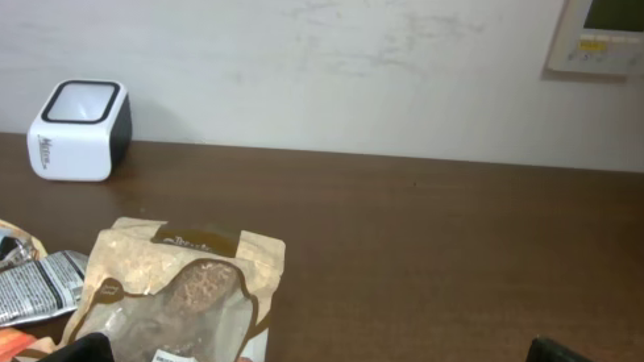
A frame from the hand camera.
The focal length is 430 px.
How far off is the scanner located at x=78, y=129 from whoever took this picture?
48.0 cm.

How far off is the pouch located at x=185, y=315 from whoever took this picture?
29.7 cm.

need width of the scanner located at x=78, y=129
11.8 cm.

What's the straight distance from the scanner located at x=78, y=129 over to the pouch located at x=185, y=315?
30.1 cm.

